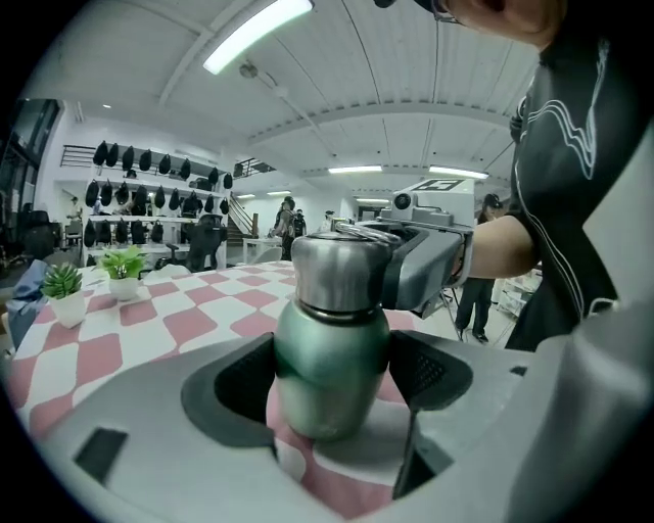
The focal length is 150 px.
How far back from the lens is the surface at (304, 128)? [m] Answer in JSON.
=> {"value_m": 2.073}
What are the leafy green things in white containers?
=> Small potted plants
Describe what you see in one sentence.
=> A gripper's jaws are around a green metallic bottle with a silver lid on a table with a pink and white checkered cloth, in a large white room with people and shelves in the background.
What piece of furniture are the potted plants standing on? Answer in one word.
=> Table
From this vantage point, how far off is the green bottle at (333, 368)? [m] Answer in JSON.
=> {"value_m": 0.072}
